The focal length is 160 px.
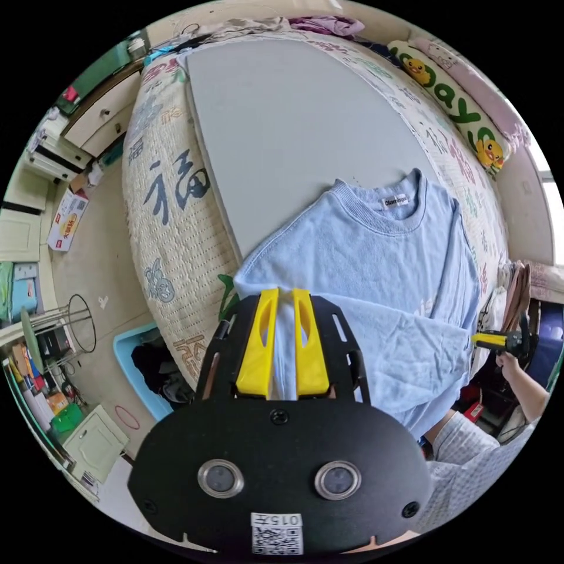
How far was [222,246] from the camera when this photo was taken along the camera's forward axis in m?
0.193

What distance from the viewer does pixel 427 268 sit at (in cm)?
21.4

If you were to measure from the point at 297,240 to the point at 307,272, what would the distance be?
0.038 metres

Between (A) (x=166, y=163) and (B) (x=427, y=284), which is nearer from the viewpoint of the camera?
(A) (x=166, y=163)

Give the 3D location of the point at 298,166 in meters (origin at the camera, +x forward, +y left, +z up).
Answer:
(0.176, -0.018, 0.154)

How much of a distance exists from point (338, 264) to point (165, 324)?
0.833ft

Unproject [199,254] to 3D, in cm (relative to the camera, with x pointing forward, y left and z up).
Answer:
(19.2, 10.8, 4.2)

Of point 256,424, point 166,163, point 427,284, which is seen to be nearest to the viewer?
point 256,424

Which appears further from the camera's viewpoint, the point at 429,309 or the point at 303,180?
the point at 429,309

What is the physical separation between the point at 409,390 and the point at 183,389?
25.89 inches

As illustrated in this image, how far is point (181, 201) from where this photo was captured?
0.182 m

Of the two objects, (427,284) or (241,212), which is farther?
(427,284)

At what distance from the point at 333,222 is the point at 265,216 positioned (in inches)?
3.17

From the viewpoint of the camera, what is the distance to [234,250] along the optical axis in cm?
18.9

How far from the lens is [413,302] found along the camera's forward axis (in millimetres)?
213

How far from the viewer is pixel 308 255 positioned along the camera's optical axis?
0.595 ft

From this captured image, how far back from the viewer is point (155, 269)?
0.627 feet

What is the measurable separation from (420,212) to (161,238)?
0.399 metres

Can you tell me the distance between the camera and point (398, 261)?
0.201 metres

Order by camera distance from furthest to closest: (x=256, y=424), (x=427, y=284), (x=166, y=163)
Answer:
(x=427, y=284), (x=166, y=163), (x=256, y=424)

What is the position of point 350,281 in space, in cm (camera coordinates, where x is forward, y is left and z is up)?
(19.1, -8.1, 0.7)

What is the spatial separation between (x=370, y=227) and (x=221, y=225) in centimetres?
19.1

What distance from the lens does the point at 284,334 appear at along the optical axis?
18.3 centimetres
